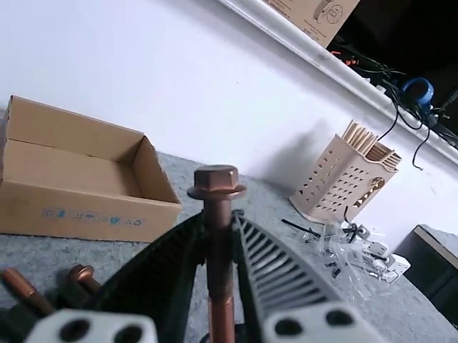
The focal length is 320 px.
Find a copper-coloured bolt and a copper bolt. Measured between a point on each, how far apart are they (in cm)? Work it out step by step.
Copper-coloured bolt: at (80, 274), depth ≈ 24.2 cm
Copper bolt: at (13, 278), depth ≈ 22.1 cm
Offset in the image plane ≈ 3.7 cm
Depth offset = 24.2 − 22.1 = 2.1 cm
Straight-line distance = √(offset in the image plane² + depth offset²) = √(3.7² + 2.1²) = 4.3 cm
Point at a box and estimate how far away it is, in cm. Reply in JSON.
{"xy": [84, 178], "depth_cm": 36.4}
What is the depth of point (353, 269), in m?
0.565
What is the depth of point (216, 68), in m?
0.505
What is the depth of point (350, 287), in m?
0.499
